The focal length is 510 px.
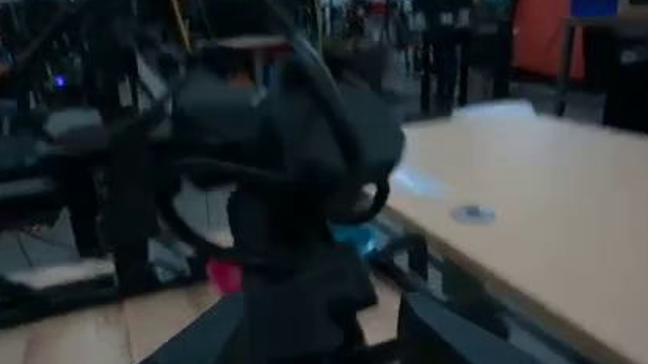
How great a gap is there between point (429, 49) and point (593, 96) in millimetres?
1431

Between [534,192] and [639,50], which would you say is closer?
[534,192]

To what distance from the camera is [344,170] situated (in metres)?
0.233

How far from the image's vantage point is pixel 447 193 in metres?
1.007

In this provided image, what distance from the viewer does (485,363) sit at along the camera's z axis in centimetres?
7.4

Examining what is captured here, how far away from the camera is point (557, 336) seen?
614mm

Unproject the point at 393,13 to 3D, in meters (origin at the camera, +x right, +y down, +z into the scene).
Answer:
(0.645, -1.615, 5.166)

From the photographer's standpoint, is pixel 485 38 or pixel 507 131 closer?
pixel 507 131

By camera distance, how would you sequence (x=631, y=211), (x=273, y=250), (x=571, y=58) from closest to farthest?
(x=273, y=250)
(x=631, y=211)
(x=571, y=58)

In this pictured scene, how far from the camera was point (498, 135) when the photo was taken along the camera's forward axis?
54.52 inches

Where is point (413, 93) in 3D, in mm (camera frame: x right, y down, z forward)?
(833, -832, 5068)

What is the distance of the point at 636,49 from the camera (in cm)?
295.6

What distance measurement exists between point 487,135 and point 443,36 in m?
3.578

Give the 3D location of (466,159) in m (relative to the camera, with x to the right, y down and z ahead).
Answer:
(0.321, -0.049, 1.209)

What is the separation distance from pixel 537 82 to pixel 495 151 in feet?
13.377

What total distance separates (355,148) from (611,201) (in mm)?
845

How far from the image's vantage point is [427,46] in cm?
478.5

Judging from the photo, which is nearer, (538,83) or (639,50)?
(639,50)

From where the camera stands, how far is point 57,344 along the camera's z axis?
0.643m

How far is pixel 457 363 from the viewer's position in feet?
0.261

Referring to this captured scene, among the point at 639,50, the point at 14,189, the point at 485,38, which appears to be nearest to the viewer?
the point at 14,189

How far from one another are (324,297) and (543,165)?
3.346ft

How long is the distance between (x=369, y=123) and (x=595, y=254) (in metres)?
0.626
